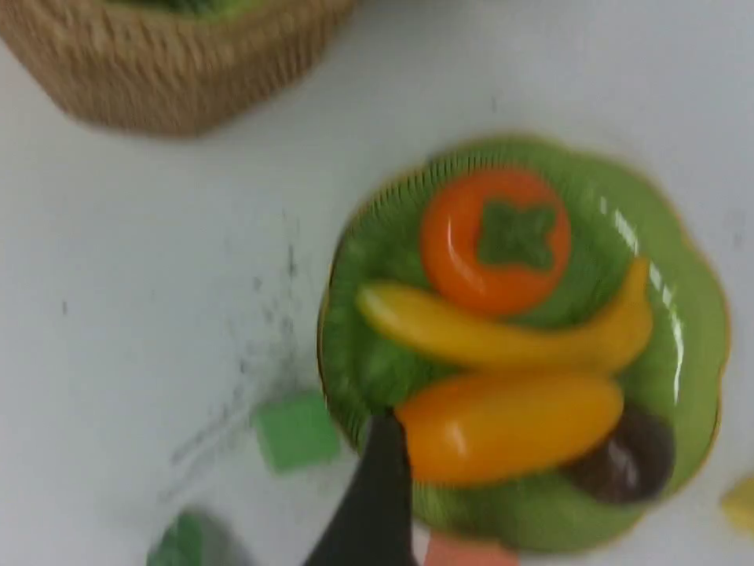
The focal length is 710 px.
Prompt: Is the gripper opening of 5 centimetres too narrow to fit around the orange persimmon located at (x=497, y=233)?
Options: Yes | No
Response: Yes

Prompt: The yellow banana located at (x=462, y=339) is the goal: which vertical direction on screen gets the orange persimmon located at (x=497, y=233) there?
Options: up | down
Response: down

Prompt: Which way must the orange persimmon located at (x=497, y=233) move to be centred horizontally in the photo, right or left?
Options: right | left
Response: left

